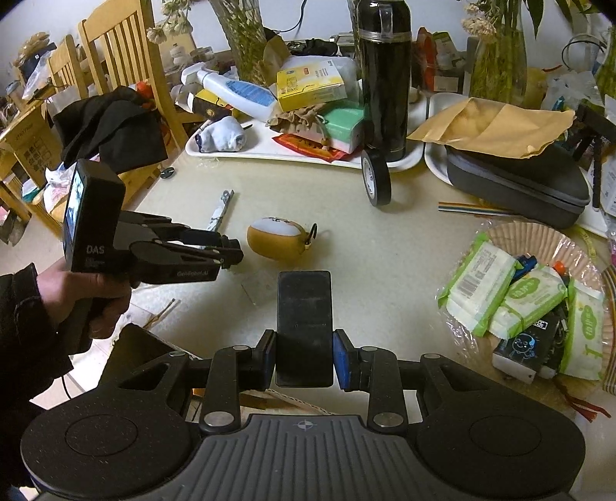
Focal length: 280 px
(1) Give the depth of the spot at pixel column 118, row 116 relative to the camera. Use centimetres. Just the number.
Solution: 57.2
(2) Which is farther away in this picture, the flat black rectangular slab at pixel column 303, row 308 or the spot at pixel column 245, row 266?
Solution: spot at pixel column 245, row 266
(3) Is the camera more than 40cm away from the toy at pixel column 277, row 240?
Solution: Nope
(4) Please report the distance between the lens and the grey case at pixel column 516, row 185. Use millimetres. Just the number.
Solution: 256
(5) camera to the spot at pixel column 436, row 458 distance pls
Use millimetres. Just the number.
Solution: 43
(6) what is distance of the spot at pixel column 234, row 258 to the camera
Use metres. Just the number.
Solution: 0.311
